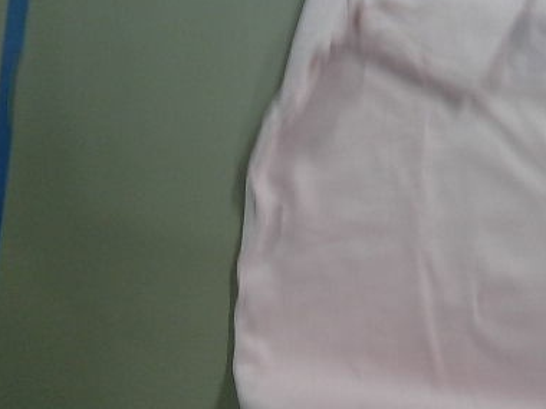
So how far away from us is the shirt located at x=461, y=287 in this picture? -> The camera is separated from the shirt located at x=461, y=287 by 35.2 cm.
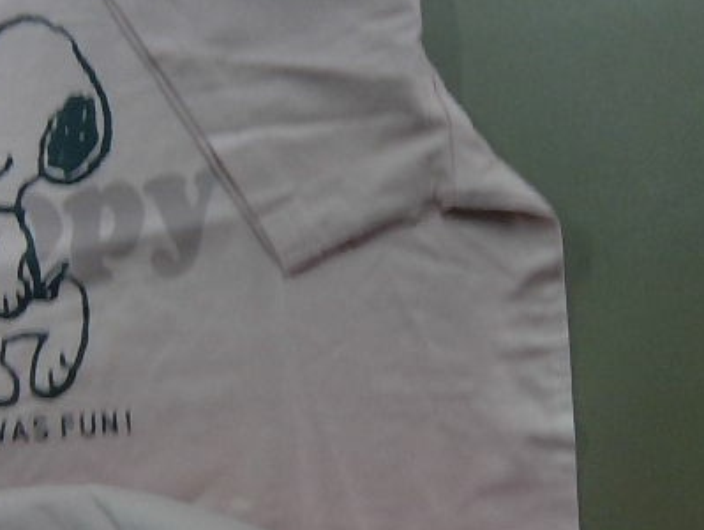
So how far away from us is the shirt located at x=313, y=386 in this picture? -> The camera is separated from the shirt located at x=313, y=386 by 34.4 cm.
